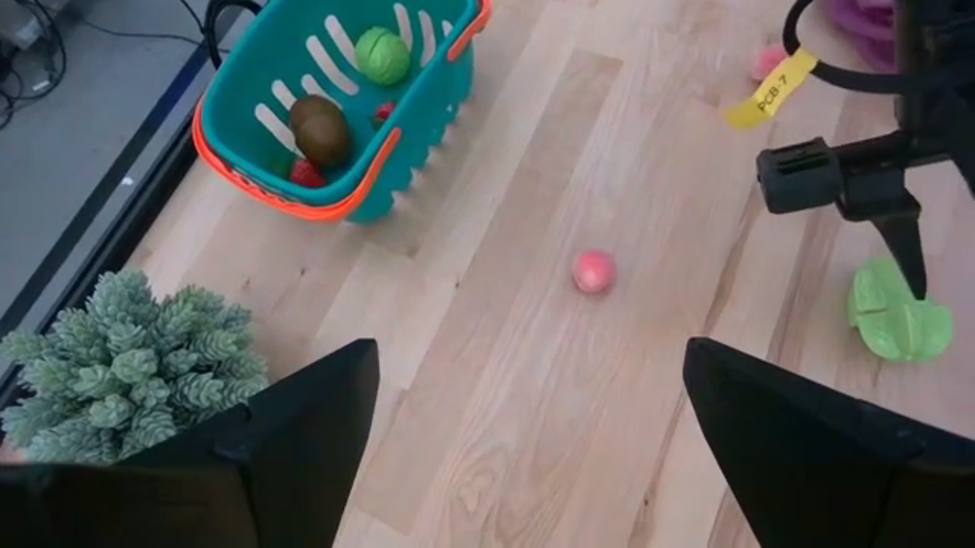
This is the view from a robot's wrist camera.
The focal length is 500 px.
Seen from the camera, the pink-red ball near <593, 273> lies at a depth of 37.1 cm.
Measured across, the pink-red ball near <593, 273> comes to 3.3 cm.
